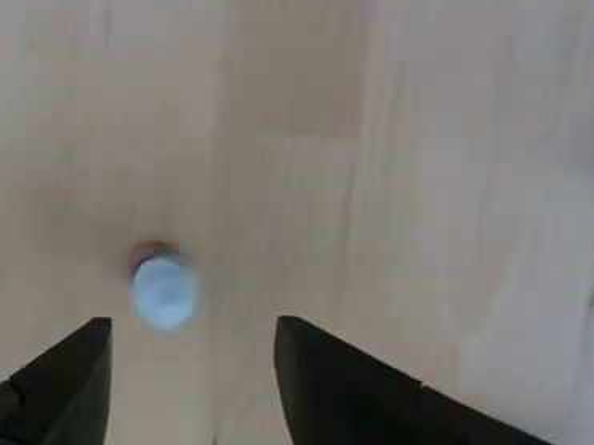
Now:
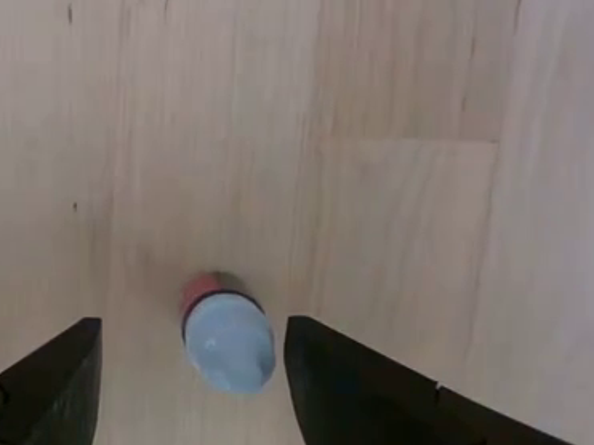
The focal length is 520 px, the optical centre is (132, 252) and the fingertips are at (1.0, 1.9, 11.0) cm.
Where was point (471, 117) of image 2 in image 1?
[337, 124]
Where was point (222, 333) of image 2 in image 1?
[158, 285]
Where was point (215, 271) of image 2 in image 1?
[152, 240]
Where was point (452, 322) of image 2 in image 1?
[325, 273]
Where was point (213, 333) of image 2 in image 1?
[151, 286]
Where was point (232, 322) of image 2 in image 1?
[163, 274]
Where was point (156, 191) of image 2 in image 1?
[106, 177]
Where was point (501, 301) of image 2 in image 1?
[359, 258]
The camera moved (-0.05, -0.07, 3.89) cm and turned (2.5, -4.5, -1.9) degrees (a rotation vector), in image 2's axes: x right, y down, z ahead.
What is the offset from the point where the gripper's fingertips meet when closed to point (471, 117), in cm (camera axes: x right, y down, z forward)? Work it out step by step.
In image 1: (337, 124)
Lens distortion: small
Without the rotation = (337, 124) rotated by (-2.5, 4.5, 1.9) degrees = (387, 151)
Parallax in x = 387 - 471 = -84 px
Pixels from centre = 387 - 132 = 255 px
Depth = (focal length × move right - pixels from centre × move ahead) / parallax = (520 × (-0.05) - 255 × 3.89) / (-84) = (-26 - 991.95) / (-84) = -1017.95 / (-84) = 12.1 cm
Right of the camera = (x - centre x) × depth / focal length = (471 - 132) × 12.1 / 520 = 7.9 cm
Down from the camera = (y - centre y) × depth / focal length = (117 - 252) × 12.1 / 520 = -3.1 cm
Offset = (right, down, depth) - fingertips = (7.9, -3.1, 12.1) - (1.0, 1.9, 11.0) = (6.9, -5.0, 1.1) cm
Would closing now pinch that exact spot? no
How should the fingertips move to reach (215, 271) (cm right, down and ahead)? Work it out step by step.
In image 1: (152, 240)
Lens distortion: small
Without the rotation = (152, 240) rotated by (-2.5, 4.5, 1.9) degrees = (193, 264)
Parallax in x = 193 - 215 = -22 px
Pixels from centre = 193 - 132 = 61 px
Depth = (focal length × move right - pixels from centre × move ahead) / parallax = (520 × (-0.05) - 61 × 3.89) / (-22) = (-26 - 237.29) / (-22) = -263.29 / (-22) = 12.0 cm
Right of the camera = (x - centre x) × depth / focal length = (215 - 132) × 12.0 / 520 = 1.9 cm
Down from the camera = (y - centre y) × depth / focal length = (271 - 252) × 12.0 / 520 = 0.4 cm
Offset = (right, down, depth) - fingertips = (1.9, 0.4, 12.0) - (1.0, 1.9, 11.0) = (0.9, -1.5, 1.0) cm
Would closing now pinch that exact spot? maybe
